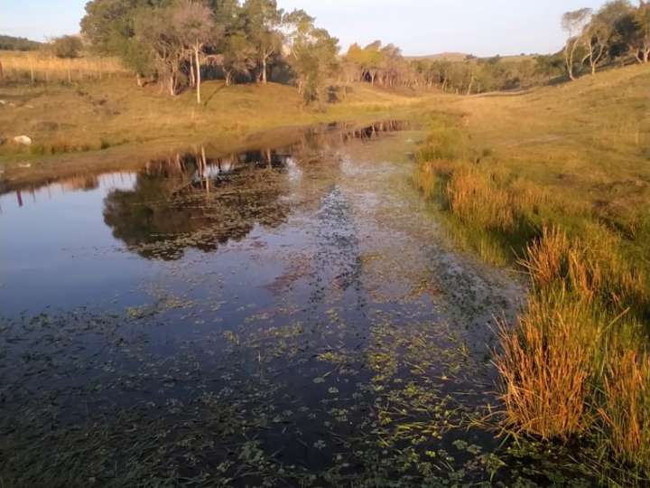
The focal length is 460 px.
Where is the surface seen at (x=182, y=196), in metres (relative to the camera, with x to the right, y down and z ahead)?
(-4.54, -1.51, 14.85)

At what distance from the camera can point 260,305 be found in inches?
287

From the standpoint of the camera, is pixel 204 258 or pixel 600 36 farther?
pixel 600 36

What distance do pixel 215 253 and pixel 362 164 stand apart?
11.6 m

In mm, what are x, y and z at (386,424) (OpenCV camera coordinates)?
(609, 1773, 4574)

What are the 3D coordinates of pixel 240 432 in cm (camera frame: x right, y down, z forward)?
(-81, 181, 448)

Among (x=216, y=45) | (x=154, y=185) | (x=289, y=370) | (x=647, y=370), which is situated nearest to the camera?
(x=647, y=370)

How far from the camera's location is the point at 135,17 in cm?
4047

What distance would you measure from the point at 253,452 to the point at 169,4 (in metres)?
53.2

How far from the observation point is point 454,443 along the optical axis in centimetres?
429

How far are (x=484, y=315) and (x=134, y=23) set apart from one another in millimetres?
43862

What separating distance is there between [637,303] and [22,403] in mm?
7371

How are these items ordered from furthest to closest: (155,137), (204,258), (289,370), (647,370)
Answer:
(155,137) → (204,258) → (289,370) → (647,370)

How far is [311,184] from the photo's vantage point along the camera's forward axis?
54.0 feet

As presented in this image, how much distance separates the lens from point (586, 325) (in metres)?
4.55

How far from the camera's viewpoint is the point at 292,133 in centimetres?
3462

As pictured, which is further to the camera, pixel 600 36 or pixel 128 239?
pixel 600 36

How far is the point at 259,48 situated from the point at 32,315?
4945cm

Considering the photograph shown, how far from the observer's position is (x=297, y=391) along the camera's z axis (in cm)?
509

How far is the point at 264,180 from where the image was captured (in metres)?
17.4

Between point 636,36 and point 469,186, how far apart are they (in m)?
49.0

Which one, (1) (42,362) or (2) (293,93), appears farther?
(2) (293,93)

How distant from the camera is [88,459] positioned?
412 cm
